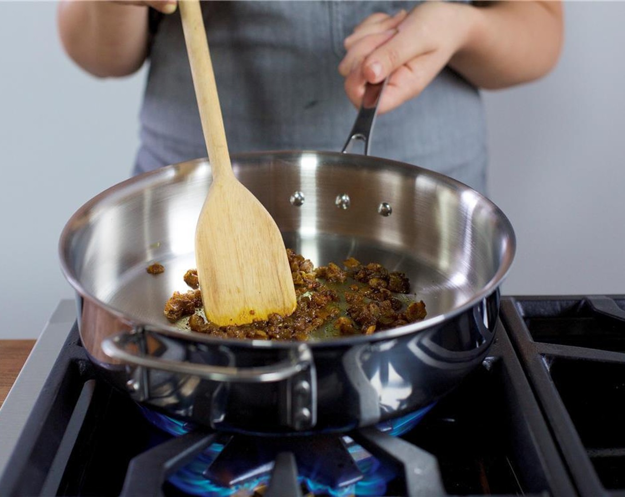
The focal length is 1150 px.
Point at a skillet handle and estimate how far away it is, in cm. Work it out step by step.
Position in the image: (208, 371)
Endpoints: (103, 350), (313, 367)
Apparent size = √((313 − 103)² + (367 − 350)²) = 211 px
Physical size ≈ 11.0 cm
Depth = focal length × physical size ÷ apparent size = 1150 × 11.0 ÷ 211 = 60.0 cm
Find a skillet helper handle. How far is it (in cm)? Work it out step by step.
Position in the image: (277, 372)
Endpoints: (100, 345), (316, 392)
Apparent size = √((316 − 100)² + (392 − 345)²) = 221 px
Physical size ≈ 11.9 cm
Depth = focal length × physical size ÷ apparent size = 1150 × 11.9 ÷ 221 = 61.9 cm
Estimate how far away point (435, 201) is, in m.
0.85
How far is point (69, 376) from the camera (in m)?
0.72
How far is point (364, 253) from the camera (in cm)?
89.1
